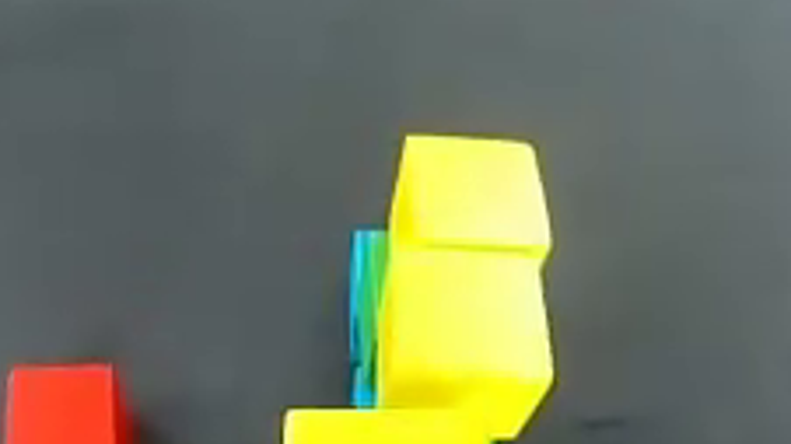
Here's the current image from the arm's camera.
For the end yellow cube at <467, 194>, the width is 0.031 m.
The depth at the end yellow cube at <467, 194> is 0.157 m.
